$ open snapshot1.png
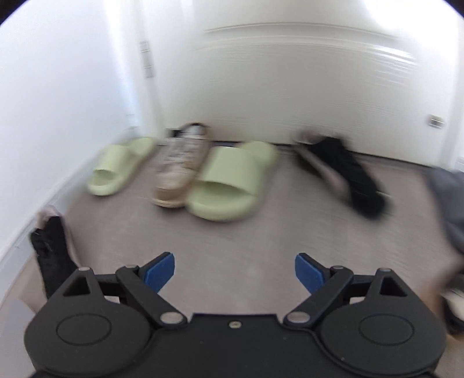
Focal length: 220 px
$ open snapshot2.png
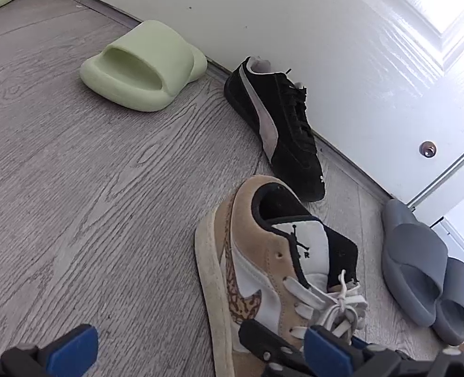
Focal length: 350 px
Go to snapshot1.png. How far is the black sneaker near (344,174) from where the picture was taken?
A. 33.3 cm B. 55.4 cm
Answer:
A. 33.3 cm
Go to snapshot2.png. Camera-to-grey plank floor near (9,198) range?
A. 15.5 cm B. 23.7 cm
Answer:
B. 23.7 cm
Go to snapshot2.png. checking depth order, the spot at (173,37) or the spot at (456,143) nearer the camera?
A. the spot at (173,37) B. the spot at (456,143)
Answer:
A. the spot at (173,37)
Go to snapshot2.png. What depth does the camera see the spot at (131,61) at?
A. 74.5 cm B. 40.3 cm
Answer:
B. 40.3 cm
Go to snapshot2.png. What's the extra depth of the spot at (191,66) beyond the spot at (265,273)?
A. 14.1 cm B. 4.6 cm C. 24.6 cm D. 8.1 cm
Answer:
C. 24.6 cm
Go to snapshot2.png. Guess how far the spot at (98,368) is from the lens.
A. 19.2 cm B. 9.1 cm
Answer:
A. 19.2 cm
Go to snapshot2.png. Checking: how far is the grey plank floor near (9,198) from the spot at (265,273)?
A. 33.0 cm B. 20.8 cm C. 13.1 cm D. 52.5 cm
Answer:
B. 20.8 cm
